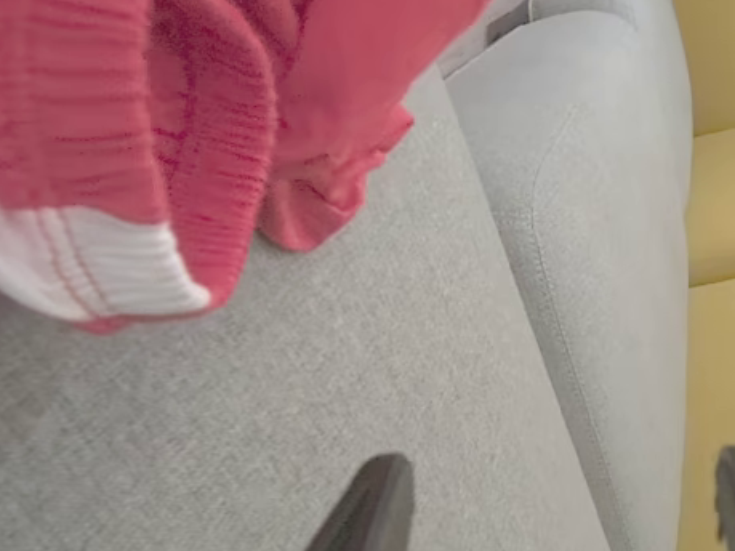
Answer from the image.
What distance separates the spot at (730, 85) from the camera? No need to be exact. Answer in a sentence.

From the lens, the spot at (730, 85) is about 268 cm away.

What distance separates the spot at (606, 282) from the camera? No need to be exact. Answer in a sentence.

From the lens, the spot at (606, 282) is about 73 cm away.

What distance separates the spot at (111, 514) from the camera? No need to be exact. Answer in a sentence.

From the lens, the spot at (111, 514) is about 16 cm away.

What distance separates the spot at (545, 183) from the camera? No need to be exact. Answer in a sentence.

From the lens, the spot at (545, 183) is about 70 cm away.

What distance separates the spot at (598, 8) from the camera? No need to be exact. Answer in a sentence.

From the lens, the spot at (598, 8) is about 169 cm away.

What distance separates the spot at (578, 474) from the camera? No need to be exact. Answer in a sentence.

From the lens, the spot at (578, 474) is about 47 cm away.

